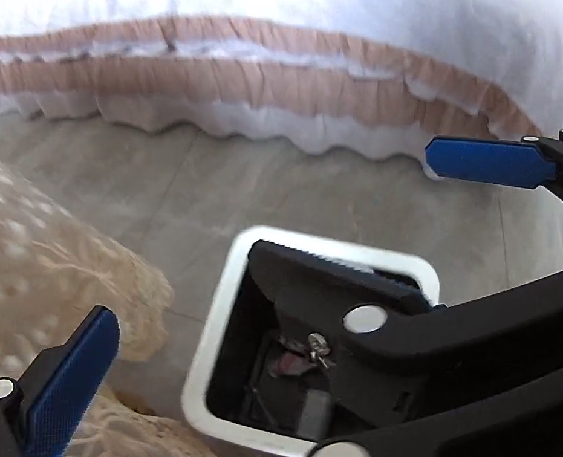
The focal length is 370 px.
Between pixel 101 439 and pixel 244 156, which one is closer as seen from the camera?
pixel 101 439

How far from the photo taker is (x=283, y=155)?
0.81 meters

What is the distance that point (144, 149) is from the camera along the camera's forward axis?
0.83m

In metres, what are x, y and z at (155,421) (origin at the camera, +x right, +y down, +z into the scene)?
(-0.104, 0.164, 0.271)

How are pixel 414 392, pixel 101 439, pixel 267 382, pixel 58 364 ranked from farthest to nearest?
pixel 267 382
pixel 101 439
pixel 58 364
pixel 414 392

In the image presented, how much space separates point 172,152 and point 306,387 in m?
0.59

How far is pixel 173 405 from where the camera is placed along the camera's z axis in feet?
1.78

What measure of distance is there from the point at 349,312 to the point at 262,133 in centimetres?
75.2

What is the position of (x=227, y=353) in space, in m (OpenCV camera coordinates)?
(-0.052, 0.122, 0.344)

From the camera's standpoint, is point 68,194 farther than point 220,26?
Yes

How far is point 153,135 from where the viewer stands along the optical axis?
2.799ft

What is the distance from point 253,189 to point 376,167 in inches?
10.70

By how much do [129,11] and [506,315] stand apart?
736mm

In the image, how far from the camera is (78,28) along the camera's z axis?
0.61 m

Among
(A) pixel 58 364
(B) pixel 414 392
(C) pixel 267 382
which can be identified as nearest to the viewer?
(B) pixel 414 392

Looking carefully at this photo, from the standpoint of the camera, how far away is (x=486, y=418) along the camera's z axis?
0.04 meters

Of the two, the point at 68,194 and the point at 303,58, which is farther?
the point at 68,194

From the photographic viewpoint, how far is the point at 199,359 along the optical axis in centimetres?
29.9

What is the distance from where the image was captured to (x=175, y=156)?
2.675ft

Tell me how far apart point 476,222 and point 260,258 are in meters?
0.74

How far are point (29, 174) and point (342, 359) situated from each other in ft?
3.32

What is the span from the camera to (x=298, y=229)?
710 mm

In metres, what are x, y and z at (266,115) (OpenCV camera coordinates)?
(-0.030, -0.230, 0.735)
